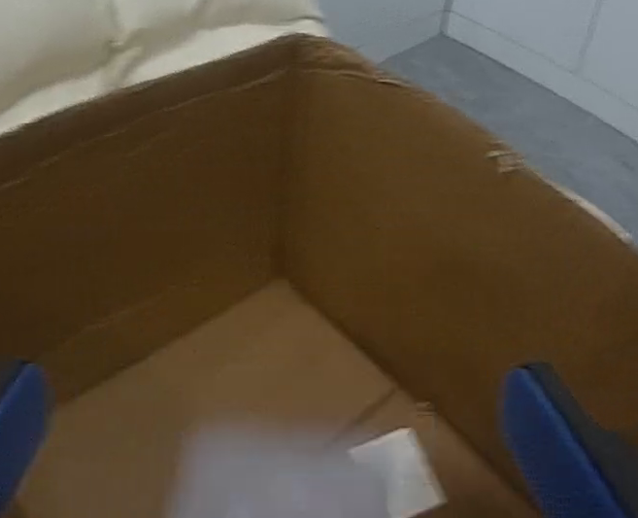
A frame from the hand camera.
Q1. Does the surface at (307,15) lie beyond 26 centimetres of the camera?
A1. yes

